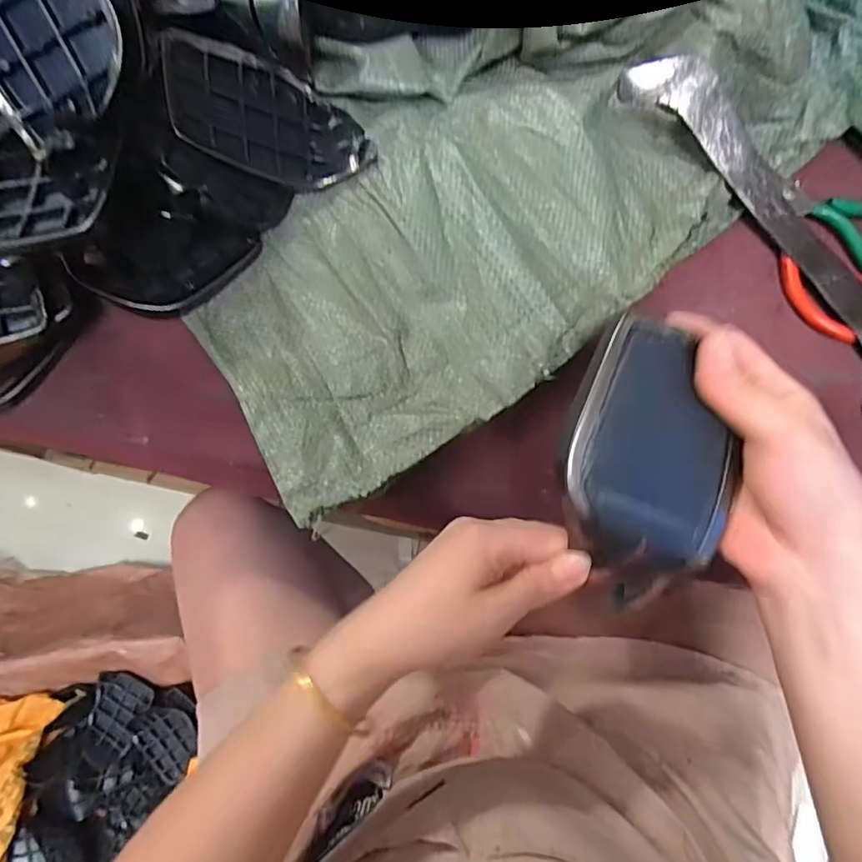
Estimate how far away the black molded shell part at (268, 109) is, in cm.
36.9
